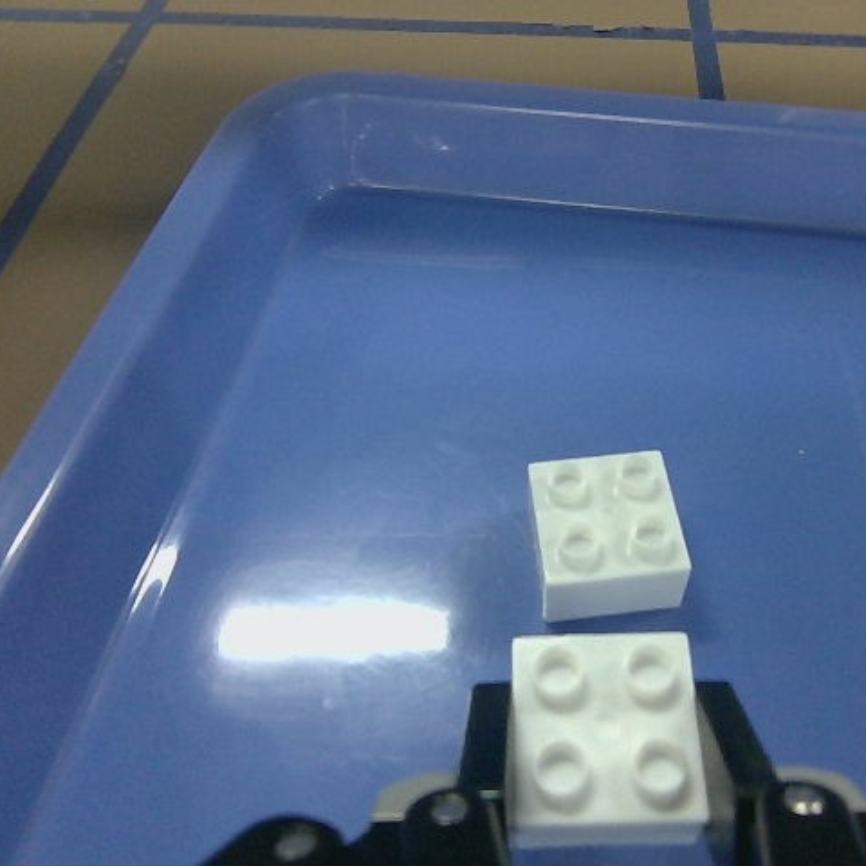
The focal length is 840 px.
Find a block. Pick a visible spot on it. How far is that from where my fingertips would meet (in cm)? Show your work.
Where the fingertips would meet: pixel (601, 735), depth ≈ 16.0 cm
Block: pixel (605, 771), depth ≈ 14.0 cm
Ahead = object depth - fingertip depth = 14.0 - 16.0 = -2.0 cm
Right of the fingertips ≈ -0.1 cm
Down from the fingertips ≈ -0.1 cm
Total distance = √(ahead² + right² + down²) = √((-2.0)² + (-0.1)² + (-0.1)²) = 2.0 cm
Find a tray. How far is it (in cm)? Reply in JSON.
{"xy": [249, 560], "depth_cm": 20.4}
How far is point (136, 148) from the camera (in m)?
0.305
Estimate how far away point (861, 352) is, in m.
0.246
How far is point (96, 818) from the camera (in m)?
0.169
